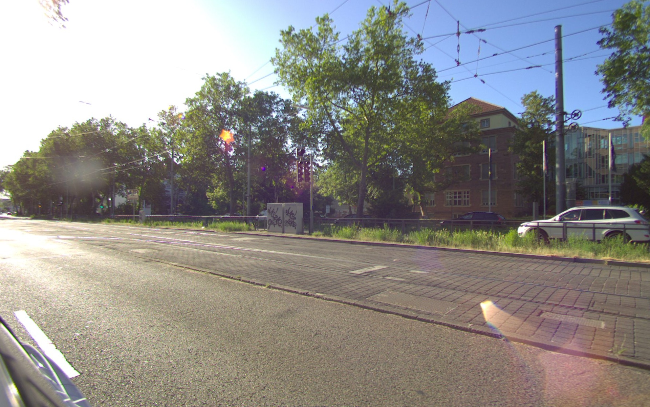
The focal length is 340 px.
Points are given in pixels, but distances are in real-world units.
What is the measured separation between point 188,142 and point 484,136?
45297mm

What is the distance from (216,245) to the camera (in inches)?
497

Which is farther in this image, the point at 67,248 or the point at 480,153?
the point at 480,153

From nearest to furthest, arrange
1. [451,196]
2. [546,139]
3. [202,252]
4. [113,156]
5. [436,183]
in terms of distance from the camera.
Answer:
[202,252] → [546,139] → [436,183] → [451,196] → [113,156]

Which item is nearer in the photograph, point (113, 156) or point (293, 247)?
point (293, 247)

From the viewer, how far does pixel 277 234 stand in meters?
17.2

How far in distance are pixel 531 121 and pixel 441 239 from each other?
39046 mm

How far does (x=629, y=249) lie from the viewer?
29.6 ft

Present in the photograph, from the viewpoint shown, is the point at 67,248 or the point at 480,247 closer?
the point at 480,247

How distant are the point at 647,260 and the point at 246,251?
10488 millimetres

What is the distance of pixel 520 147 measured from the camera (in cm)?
4445

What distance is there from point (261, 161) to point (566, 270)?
32963mm

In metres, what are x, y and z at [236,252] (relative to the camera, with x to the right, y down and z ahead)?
(-2.61, 1.52, 10.55)

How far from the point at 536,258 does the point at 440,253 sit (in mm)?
2489

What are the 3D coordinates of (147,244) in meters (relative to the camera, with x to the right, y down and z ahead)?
(-6.60, 1.57, 12.90)

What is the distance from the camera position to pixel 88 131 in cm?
6171

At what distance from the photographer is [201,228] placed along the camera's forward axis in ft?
75.1

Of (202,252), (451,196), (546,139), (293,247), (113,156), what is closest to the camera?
(202,252)

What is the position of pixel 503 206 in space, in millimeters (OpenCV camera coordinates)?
(28813, 540, 53024)

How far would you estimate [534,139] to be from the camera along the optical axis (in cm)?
4159

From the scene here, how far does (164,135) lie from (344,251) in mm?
48837

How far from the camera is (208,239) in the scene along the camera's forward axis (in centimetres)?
1537

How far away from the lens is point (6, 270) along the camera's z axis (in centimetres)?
780
